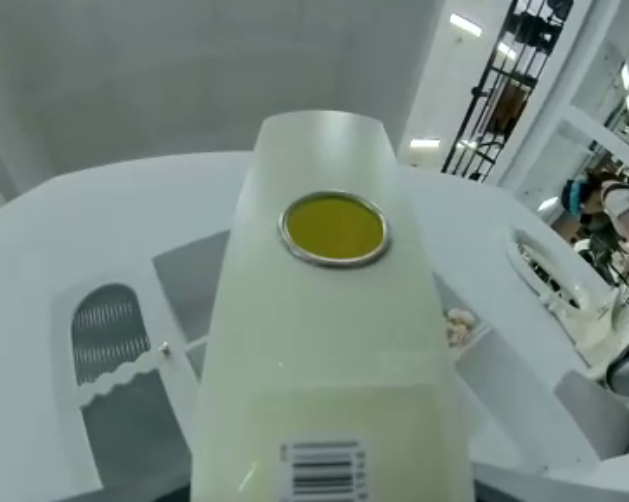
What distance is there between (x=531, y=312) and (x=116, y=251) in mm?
1780

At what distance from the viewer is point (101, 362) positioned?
41.0 centimetres

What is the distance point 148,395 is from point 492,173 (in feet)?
14.775

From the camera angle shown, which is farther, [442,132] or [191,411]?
[442,132]

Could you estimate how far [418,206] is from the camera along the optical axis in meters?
1.472

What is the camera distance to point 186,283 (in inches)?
28.93

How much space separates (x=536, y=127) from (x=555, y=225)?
10.686 feet

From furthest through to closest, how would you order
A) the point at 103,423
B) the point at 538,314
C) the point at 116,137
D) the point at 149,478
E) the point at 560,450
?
the point at 116,137 → the point at 538,314 → the point at 560,450 → the point at 103,423 → the point at 149,478

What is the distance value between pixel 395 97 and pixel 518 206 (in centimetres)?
306.5

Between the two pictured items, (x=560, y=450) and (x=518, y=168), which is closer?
(x=560, y=450)

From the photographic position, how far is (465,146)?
400.3 centimetres

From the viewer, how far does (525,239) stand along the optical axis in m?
1.372

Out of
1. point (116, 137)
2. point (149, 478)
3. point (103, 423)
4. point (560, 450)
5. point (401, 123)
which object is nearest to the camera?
point (149, 478)

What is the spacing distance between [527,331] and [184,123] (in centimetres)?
368.7

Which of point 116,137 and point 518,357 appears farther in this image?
point 116,137

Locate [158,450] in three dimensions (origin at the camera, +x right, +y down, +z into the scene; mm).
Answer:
(-270, 311, 311)

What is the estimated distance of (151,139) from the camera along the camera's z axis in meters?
2.862

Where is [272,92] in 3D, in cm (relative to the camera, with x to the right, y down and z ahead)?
(-52.2, -201.7, 323.5)

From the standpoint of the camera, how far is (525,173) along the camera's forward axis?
3.122 m

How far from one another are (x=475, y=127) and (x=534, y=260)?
11.589ft

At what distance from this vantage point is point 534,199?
3834 mm

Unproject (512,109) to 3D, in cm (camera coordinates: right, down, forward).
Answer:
(284.6, -231.4, 331.7)

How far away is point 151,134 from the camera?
9.262 ft
